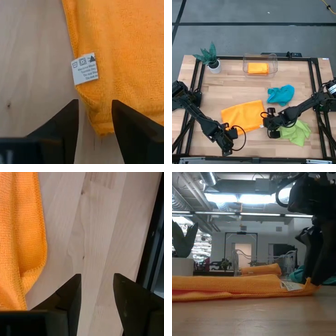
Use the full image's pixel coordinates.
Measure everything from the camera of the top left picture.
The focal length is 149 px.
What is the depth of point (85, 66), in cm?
12.3
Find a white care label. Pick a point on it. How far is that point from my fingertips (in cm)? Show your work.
Where the fingertips would meet: at (99, 107), depth ≈ 10.9 cm
White care label: at (85, 68), depth ≈ 12.3 cm
Ahead = object depth - fingertip depth = 12.3 - 10.9 = 1.4 cm
Right of the fingertips ≈ -1.0 cm
Down from the fingertips ≈ -3.0 cm
Straight-line distance = sqrt(ahead^2 + right^2 + down^2) = sqrt(1.4^2 + (-1.0)^2 + (-3.0)^2) = 3.5 cm
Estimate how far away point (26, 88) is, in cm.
12.8
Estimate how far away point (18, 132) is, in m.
0.12
